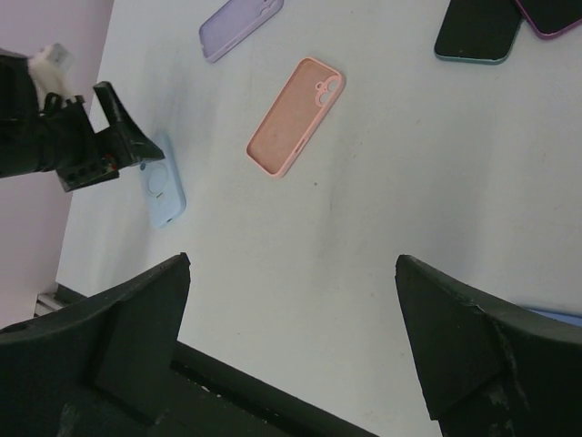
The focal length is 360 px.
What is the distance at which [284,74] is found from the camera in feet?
1.56

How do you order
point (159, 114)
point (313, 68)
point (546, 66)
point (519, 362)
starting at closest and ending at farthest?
point (519, 362) < point (546, 66) < point (313, 68) < point (159, 114)

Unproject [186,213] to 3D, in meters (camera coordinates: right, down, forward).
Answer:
(-0.165, -0.011, 0.542)

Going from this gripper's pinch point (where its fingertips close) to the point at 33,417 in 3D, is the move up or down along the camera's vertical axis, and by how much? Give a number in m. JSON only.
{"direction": "down", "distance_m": 0.019}

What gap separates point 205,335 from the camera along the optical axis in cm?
49.2

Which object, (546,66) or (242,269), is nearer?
(546,66)

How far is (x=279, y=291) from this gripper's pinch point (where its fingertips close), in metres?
0.29

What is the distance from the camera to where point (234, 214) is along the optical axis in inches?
19.35

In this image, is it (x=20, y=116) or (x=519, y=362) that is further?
(x=20, y=116)

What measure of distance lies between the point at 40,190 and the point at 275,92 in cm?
57.0

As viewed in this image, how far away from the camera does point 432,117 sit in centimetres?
36.3

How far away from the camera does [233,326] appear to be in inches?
18.42

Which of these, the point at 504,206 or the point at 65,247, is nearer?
the point at 504,206

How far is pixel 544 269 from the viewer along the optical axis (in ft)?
0.97

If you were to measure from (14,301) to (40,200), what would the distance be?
0.21 meters

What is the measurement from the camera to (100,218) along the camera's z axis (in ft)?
2.21

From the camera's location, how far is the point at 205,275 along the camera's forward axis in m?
0.51

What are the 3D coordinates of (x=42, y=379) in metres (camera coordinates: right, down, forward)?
(-0.045, 0.028, 0.063)

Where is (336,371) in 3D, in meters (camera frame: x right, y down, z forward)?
(0.045, 0.163, 0.383)

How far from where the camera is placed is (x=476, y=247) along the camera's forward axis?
0.33m

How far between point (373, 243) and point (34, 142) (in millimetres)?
364

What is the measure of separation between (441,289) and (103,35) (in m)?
0.94

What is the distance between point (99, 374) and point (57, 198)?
82.3cm

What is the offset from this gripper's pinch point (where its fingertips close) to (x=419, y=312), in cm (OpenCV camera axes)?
(4.4, 1.4, -2.9)

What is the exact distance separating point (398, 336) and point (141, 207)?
1.528 feet

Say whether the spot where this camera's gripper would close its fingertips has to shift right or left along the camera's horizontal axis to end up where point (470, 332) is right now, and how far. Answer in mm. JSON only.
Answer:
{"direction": "right", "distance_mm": 44}

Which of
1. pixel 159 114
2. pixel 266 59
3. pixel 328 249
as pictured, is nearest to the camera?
pixel 328 249
